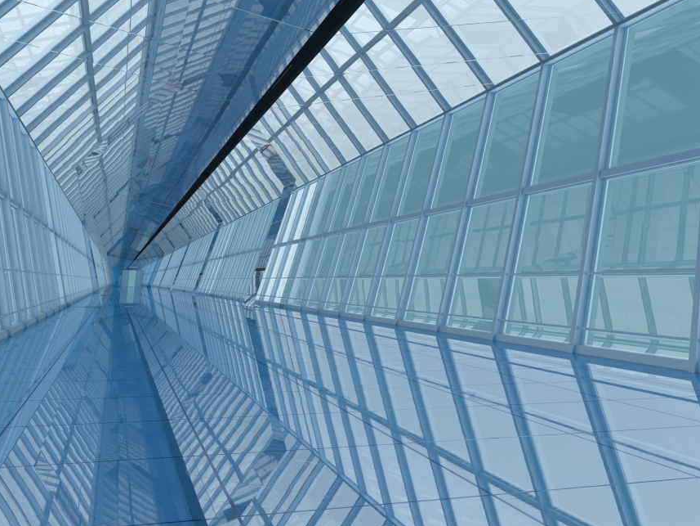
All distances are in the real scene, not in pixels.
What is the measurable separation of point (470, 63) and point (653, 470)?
8198 mm

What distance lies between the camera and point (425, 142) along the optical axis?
38.5 m

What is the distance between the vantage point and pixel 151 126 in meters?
14.5

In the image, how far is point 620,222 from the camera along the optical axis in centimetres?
4370

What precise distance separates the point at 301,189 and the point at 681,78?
3514cm

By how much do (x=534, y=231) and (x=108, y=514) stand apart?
38395 millimetres

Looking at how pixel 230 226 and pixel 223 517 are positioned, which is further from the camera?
pixel 230 226

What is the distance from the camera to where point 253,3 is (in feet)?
23.6

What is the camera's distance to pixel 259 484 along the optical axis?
3281 millimetres

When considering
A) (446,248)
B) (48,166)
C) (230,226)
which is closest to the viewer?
(48,166)

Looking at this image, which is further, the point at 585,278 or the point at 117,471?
the point at 585,278

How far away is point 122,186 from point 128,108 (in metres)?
12.4

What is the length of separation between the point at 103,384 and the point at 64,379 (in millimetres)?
486

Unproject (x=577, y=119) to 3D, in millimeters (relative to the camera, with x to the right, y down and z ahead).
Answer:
(14515, -8793, 43662)

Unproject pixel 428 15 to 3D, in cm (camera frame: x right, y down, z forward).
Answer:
(92, -278, 763)

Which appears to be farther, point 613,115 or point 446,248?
point 446,248

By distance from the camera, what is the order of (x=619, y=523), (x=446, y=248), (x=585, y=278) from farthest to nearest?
(x=446, y=248) > (x=585, y=278) > (x=619, y=523)

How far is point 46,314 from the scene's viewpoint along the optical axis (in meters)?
16.8

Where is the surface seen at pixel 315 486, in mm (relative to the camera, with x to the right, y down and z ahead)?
(-141, 862, 3266)

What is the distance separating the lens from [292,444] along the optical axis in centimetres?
403

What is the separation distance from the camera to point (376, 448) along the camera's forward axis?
396cm

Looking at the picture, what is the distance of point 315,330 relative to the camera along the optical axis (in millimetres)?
13160

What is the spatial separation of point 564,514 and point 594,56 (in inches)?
1887
